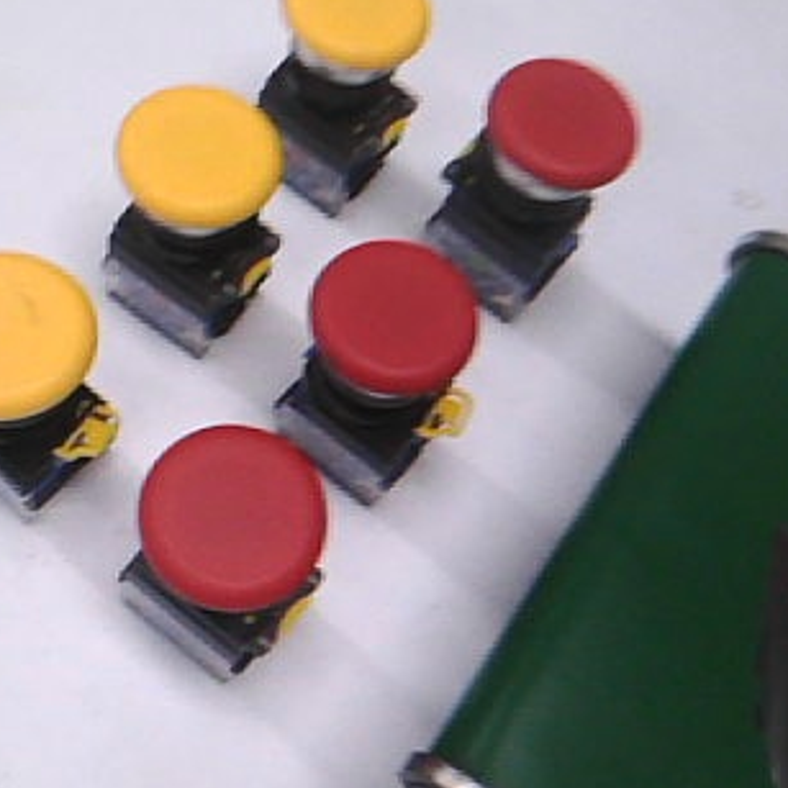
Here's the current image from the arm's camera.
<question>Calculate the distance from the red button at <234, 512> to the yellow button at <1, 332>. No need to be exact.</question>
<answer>It's about 0.06 meters.</answer>
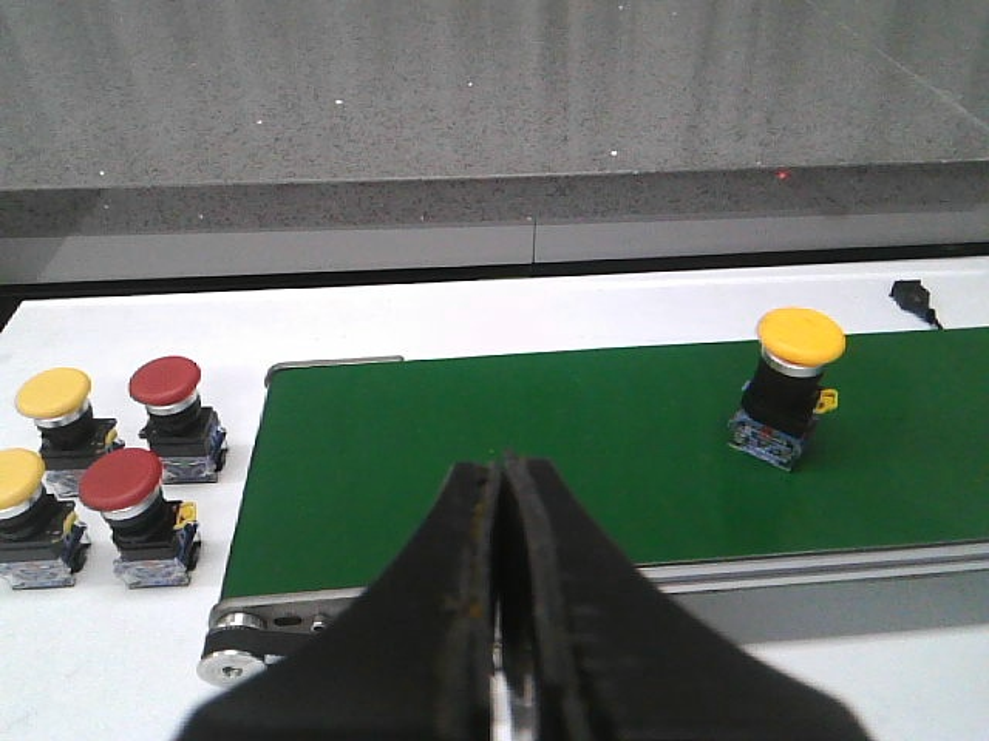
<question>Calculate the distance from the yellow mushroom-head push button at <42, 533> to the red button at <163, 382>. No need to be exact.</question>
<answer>It's about 0.09 meters.</answer>
